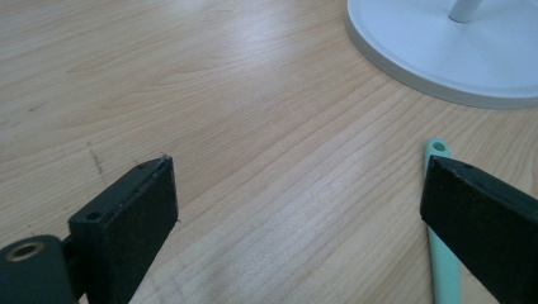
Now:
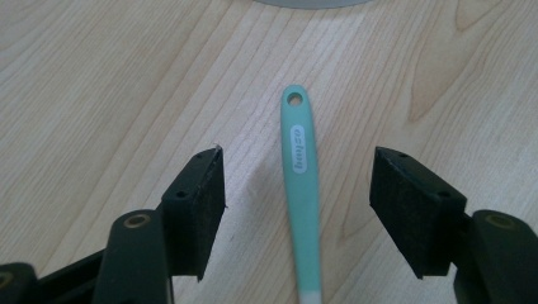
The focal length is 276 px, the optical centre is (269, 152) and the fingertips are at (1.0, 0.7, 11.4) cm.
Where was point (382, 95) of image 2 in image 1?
[507, 169]
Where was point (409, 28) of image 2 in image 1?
[524, 132]
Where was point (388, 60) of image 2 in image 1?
[510, 147]
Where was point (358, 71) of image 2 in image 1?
[485, 147]
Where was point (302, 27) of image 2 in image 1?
[440, 109]
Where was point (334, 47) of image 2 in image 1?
[465, 127]
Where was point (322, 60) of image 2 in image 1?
[456, 132]
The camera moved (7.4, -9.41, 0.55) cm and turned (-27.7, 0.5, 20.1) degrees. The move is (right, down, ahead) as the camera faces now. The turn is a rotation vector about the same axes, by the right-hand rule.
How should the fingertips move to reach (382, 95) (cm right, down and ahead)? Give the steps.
Match in image 1: (507, 169)
Lens distortion: small
Corrected for the turn = (507, 169) rotated by (27.7, -0.5, -20.1) degrees = (509, -72)
Disparity in y = -72 - 95 = -167 px
Pixels from centre = -72 - 152 = -224 px
Depth = (focal length * move down - pixels from centre * move ahead) / disparity = (276 * (-9.41) - (-224) * 0.55) / (-167) = (-2597.16 - (-123.2)) / (-167) = -2473.96 / (-167) = 14.8 cm
Right of the camera = (x - centre x) * depth / focal length = (382 - 269) * 14.8 / 276 = 6.1 cm
Down from the camera = (y - centre y) * depth / focal length = (95 - 152) * 14.8 / 276 = -3.1 cm
From the fingertips = (right, down, depth) - fingertips = (6.1, -3.1, 14.8) - (1.0, 0.7, 11.4) = (5.1, -3.8, 3.4) cm
Between the fingers? no
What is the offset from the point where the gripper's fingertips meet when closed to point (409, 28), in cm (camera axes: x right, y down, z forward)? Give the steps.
Match in image 1: (524, 132)
Lens distortion: small
Corrected for the turn = (524, 132) rotated by (27.7, -0.5, -20.1) degrees = (534, -137)
Disparity in y = -137 - 28 = -165 px
Pixels from centre = -137 - 152 = -289 px
Depth = (focal length * move down - pixels from centre * move ahead) / disparity = (276 * (-9.41) - (-289) * 0.55) / (-165) = (-2597.16 - (-158.95)) / (-165) = -2438.21 / (-165) = 14.8 cm
Right of the camera = (x - centre x) * depth / focal length = (409 - 269) * 14.8 / 276 = 7.5 cm
Down from the camera = (y - centre y) * depth / focal length = (28 - 152) * 14.8 / 276 = -6.6 cm
From the fingertips = (right, down, depth) - fingertips = (7.5, -6.6, 14.8) - (1.0, 0.7, 11.4) = (6.5, -7.3, 3.4) cm
Between the fingers? no
